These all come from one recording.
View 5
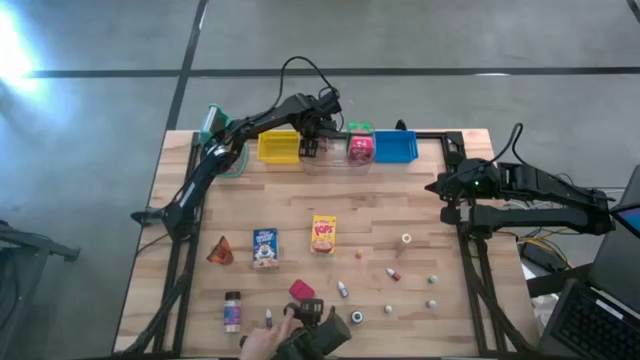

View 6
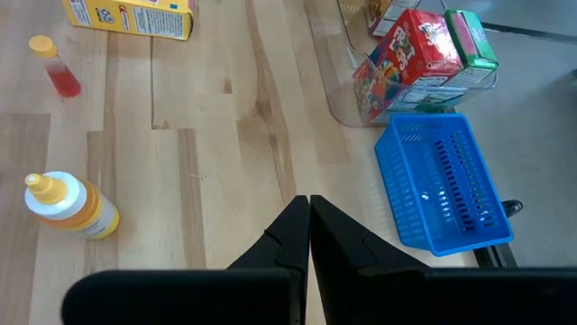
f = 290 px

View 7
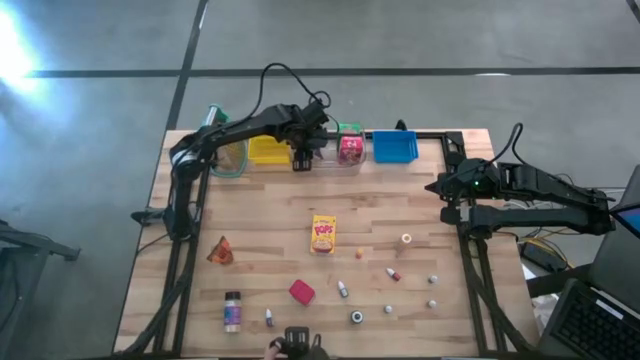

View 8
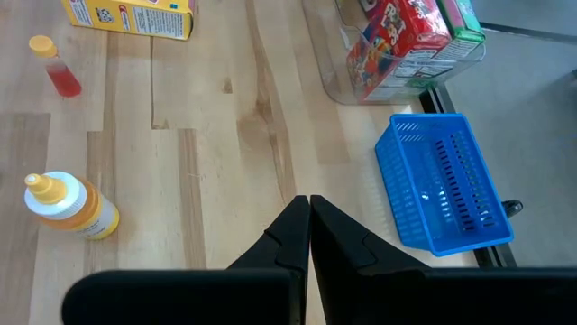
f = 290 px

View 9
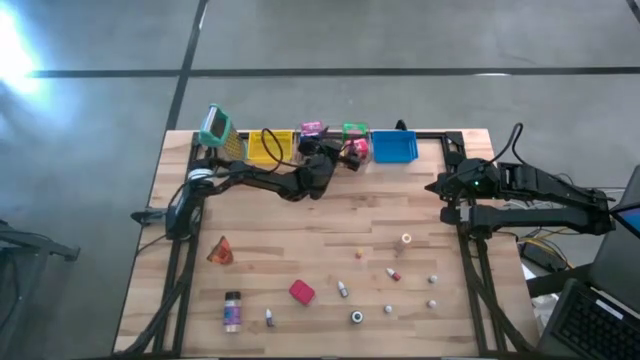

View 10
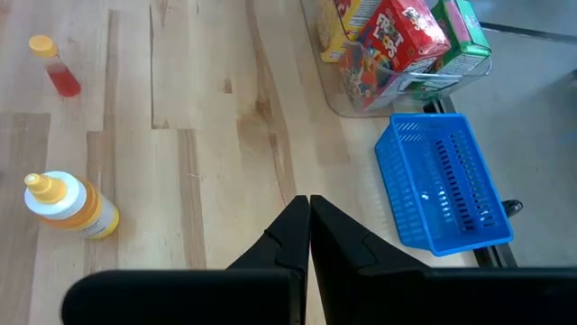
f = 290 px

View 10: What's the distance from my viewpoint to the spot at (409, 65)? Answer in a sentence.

The estimated depth of the spot at (409, 65) from the camera is 29.2 cm.

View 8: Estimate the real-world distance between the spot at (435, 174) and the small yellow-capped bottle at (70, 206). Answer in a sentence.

The 3D distance between the spot at (435, 174) and the small yellow-capped bottle at (70, 206) comes to 38.5 cm.

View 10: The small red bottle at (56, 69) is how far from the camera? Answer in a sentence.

Measured from the camera, the small red bottle at (56, 69) is 25.5 cm away.

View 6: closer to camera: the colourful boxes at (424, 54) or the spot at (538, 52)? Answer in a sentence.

Out of the colourful boxes at (424, 54) and the spot at (538, 52), closest to the camera is the colourful boxes at (424, 54).

